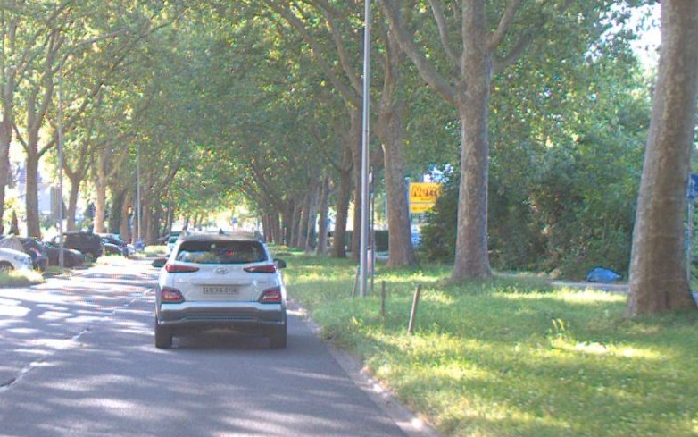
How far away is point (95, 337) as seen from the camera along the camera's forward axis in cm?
2084

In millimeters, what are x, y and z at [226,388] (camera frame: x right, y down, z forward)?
(-1200, 1582, 14072)

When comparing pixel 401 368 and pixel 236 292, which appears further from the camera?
pixel 236 292

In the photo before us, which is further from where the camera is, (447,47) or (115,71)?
(115,71)

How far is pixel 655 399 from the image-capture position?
11.8m

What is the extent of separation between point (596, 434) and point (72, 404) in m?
4.94

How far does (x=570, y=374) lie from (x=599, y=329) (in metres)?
6.17

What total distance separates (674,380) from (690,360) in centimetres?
191

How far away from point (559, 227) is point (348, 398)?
36.3 m

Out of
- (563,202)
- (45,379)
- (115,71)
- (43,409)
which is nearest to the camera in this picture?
(43,409)

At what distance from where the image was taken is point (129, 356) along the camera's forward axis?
17.7 metres

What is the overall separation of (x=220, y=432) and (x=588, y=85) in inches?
1677

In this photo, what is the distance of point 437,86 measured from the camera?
35.2 metres

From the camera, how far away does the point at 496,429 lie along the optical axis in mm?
10260

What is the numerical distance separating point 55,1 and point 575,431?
5735cm

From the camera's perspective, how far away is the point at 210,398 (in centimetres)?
1315

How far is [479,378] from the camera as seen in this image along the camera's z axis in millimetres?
13237

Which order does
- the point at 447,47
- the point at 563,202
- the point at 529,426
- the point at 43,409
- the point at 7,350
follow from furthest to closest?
1. the point at 563,202
2. the point at 447,47
3. the point at 7,350
4. the point at 43,409
5. the point at 529,426

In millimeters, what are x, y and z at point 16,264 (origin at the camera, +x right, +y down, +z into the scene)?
(-10975, 1424, 46913)

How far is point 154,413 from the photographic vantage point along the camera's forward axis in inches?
472

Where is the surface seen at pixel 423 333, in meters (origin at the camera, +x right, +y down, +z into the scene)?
(0.94, 1.40, 18.56)

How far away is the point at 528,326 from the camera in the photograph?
19364 millimetres

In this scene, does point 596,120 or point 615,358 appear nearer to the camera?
point 615,358
